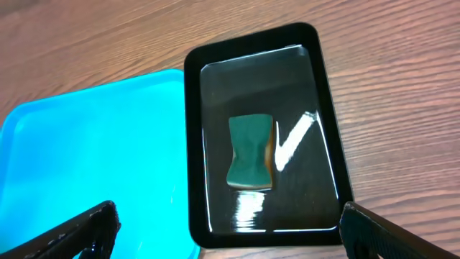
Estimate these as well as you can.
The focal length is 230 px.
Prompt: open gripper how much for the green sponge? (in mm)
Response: 49

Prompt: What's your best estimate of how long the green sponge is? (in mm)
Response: 94

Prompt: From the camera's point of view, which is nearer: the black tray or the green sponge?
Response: green sponge

